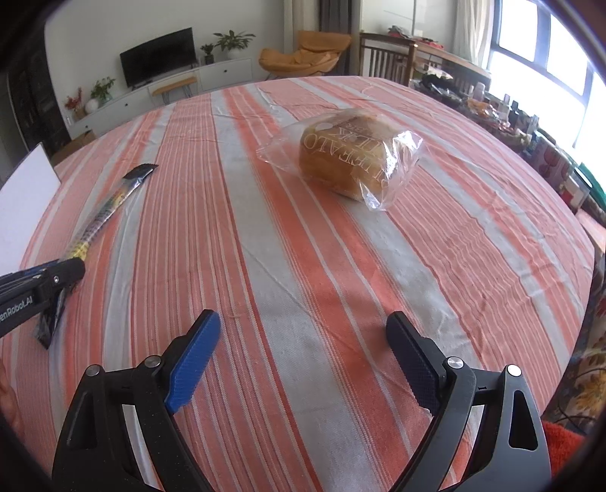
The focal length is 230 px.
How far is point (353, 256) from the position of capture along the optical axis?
0.470 feet

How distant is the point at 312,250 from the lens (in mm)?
147

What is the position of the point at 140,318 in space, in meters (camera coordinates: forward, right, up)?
(0.117, -0.099, -0.043)

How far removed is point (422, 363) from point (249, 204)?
0.154 meters

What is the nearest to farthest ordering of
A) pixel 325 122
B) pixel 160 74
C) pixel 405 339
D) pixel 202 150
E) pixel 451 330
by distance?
pixel 405 339 < pixel 451 330 < pixel 325 122 < pixel 202 150 < pixel 160 74

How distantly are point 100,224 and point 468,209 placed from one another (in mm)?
351

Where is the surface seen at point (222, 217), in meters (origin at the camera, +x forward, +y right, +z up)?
(0.166, -0.057, 0.024)

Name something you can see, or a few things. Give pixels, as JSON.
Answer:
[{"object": "clear bag", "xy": [349, 155]}]

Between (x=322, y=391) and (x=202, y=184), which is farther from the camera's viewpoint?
(x=202, y=184)

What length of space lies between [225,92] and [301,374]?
1.768ft

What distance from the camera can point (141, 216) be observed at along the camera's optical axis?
0.173 meters

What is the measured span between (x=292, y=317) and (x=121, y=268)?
0.440ft

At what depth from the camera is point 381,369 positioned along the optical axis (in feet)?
0.329

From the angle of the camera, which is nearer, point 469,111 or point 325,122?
point 325,122

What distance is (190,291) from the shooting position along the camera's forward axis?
129 millimetres

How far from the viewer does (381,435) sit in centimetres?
7.9

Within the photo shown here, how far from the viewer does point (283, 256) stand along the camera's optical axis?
0.473 ft

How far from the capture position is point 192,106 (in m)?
0.367
